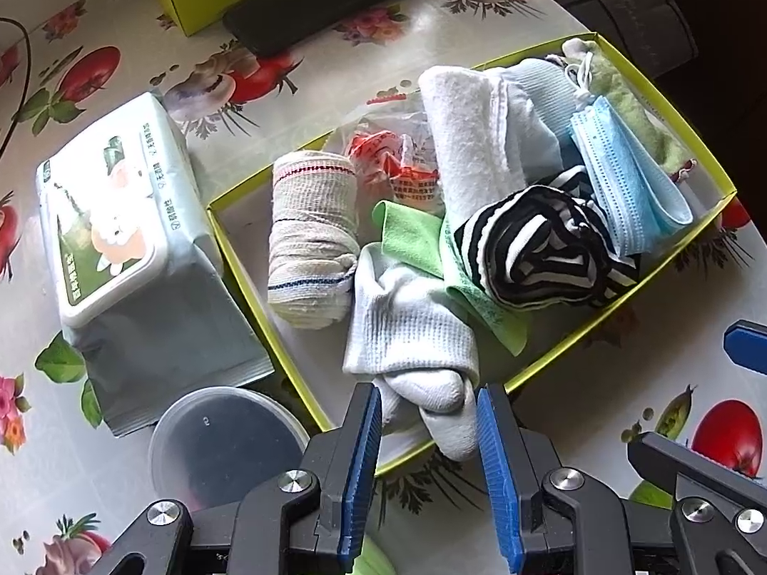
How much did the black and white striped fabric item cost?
I can't tell its price from the photo.
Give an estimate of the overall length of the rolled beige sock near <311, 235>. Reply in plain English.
Along its longest axis, the rolled beige sock near <311, 235> measures 82 mm.
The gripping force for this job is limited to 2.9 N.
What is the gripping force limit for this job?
The gripping force limit is 2.9 N.
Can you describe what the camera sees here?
A shallow box with yellow-green edges sits on a table covered with a fruit and flower print, holding rolled and folded fabric items along with a blue face mask. A soft pack of wipes and a round clear plastic container are next to the box. The dark gripper jaws with blue pads reach in from the bottom.
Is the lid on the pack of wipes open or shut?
The lid on the pack of wipes is shut.
